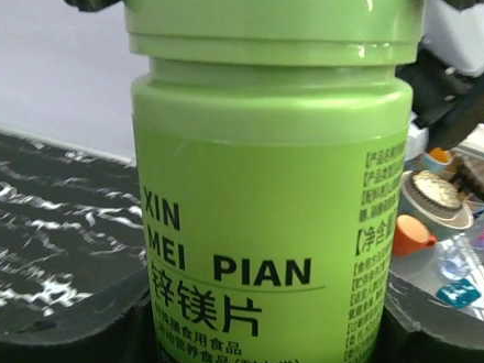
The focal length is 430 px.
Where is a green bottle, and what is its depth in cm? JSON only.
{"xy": [274, 32], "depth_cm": 5.8}
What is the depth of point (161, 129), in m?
0.067
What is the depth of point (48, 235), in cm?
50.6
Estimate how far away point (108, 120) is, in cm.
68.3
